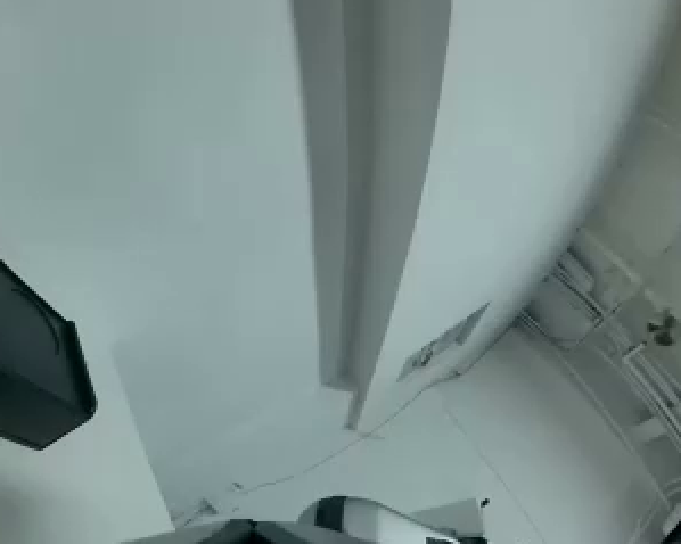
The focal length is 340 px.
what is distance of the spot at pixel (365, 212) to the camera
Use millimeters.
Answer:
890 mm
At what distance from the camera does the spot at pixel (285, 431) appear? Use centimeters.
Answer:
164 cm
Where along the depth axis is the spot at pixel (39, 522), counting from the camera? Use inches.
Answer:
6 in
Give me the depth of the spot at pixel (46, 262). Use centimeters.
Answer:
43 cm
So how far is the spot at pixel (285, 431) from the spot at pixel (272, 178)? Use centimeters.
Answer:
142 cm
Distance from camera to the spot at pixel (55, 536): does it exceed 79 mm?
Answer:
yes
